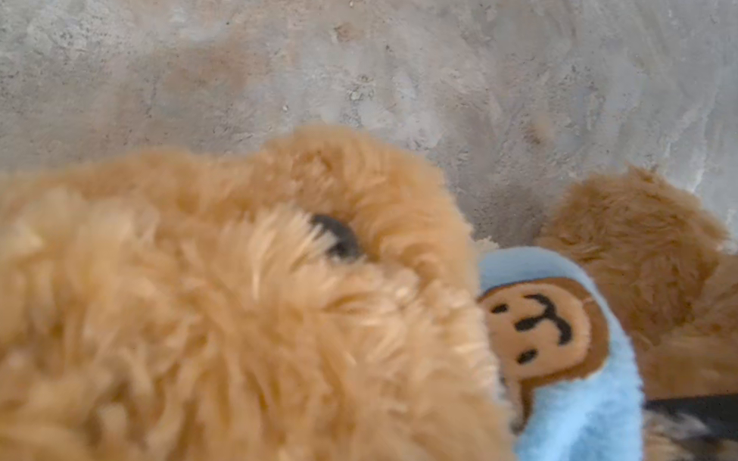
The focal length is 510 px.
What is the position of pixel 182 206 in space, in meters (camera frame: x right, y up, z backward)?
(-0.026, 0.003, -0.067)

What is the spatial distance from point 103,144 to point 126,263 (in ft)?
0.369

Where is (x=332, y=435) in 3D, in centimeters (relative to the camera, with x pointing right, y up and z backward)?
(-0.5, -2.5, -6.6)

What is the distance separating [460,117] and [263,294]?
0.194 metres

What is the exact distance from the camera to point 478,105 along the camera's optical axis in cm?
25.1

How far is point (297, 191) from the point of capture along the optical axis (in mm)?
90

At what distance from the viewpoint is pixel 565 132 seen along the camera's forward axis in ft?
0.942

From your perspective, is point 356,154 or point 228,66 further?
point 228,66

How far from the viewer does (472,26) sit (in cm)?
25.1

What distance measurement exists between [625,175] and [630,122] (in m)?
0.068

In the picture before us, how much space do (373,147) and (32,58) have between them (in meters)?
0.112

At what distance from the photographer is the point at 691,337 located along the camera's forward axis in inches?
8.42

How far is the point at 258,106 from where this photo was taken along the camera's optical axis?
7.19 inches

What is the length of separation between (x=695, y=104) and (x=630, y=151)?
0.075 m

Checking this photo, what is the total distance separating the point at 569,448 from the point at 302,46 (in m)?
0.150

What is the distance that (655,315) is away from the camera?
232 mm

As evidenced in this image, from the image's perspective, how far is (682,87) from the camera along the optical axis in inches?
13.91

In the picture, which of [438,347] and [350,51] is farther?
[350,51]

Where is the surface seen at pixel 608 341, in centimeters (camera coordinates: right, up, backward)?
(4.9, -2.2, -12.2)

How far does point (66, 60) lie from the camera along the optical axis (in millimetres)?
143

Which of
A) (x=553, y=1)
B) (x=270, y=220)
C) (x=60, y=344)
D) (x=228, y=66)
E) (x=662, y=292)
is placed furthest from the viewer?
(x=553, y=1)

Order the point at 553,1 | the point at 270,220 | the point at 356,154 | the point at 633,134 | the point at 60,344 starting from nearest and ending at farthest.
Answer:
the point at 60,344 → the point at 270,220 → the point at 356,154 → the point at 553,1 → the point at 633,134

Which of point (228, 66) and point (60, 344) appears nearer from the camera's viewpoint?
point (60, 344)
